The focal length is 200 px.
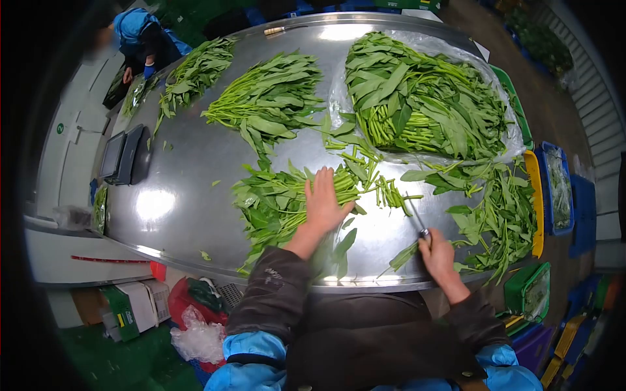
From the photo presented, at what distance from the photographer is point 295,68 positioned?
22.45 inches

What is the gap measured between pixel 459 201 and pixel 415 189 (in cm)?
16.2

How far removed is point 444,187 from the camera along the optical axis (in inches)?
20.28

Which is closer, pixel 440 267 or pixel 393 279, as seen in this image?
pixel 440 267

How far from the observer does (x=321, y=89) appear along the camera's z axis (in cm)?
59.9

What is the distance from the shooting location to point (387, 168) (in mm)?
534

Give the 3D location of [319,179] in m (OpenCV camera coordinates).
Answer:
(-0.024, -0.043, 0.474)

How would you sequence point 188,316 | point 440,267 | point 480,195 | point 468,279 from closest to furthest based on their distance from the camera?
1. point 440,267
2. point 468,279
3. point 480,195
4. point 188,316

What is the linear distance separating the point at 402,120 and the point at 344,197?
25.7 centimetres

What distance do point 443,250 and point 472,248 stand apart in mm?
191

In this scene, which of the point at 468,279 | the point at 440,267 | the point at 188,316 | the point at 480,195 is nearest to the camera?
the point at 440,267

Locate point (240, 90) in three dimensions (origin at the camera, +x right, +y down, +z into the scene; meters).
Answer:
(-0.312, -0.373, 0.579)

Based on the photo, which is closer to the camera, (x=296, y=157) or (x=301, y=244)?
(x=301, y=244)

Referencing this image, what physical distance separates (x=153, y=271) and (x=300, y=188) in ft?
5.722

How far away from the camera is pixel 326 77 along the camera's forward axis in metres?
0.607

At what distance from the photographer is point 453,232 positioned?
0.502m

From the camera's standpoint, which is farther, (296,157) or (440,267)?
(296,157)

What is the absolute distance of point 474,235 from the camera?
47.8 cm

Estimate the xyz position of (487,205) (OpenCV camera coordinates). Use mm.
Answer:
(500, 26, 492)

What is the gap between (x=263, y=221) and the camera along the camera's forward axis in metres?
0.492

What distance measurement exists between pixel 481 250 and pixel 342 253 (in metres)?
0.441

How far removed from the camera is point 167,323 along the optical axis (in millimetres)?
1113

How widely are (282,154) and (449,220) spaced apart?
52.4 centimetres
